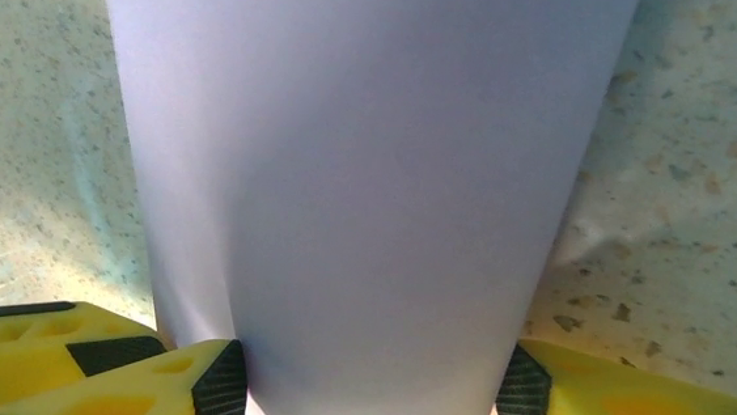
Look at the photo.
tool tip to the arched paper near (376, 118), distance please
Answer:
Approx. 4.9cm
